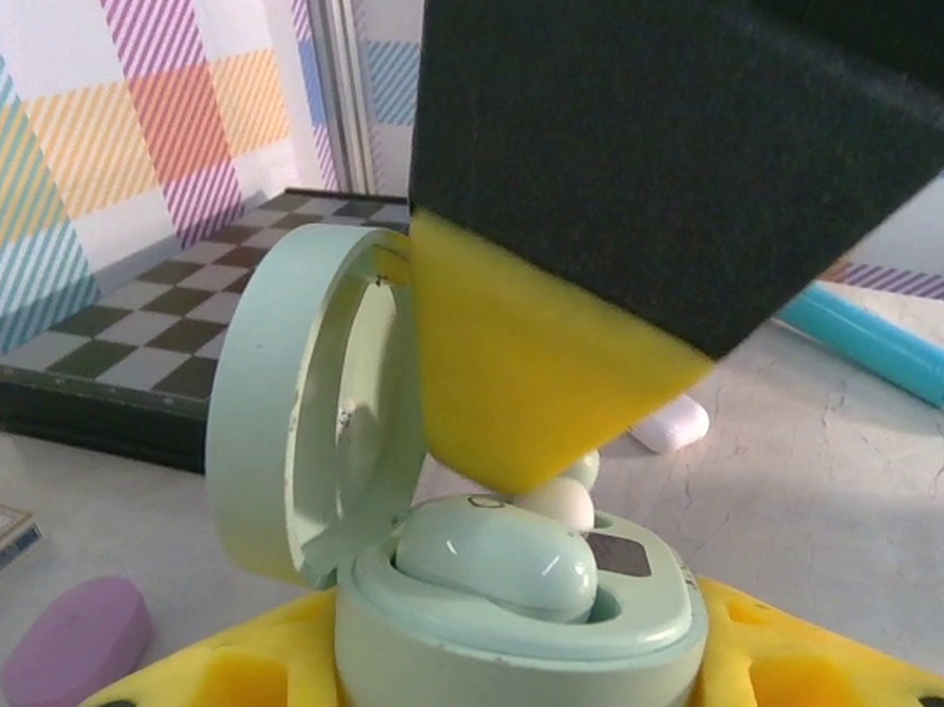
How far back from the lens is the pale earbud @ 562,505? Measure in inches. 3.4in, roughly.
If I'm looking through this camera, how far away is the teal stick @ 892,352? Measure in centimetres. 44.4cm from the camera.
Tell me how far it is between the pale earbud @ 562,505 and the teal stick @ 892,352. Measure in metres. approx 0.431m
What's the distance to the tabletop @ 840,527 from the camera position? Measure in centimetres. 34.7cm.
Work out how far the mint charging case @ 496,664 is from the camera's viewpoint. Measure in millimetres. About 55mm.
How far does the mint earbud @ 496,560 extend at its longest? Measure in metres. Probably 0.020m.
